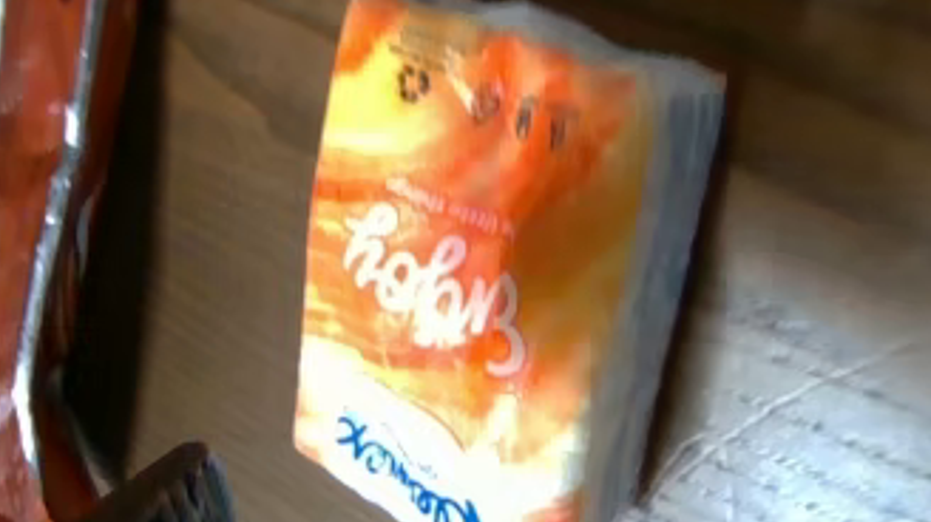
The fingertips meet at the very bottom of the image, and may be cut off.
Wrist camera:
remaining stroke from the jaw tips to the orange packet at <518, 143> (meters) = 0.031
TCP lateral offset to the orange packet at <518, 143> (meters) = 0.008 to the left
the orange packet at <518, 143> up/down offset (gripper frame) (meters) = 0.028 up
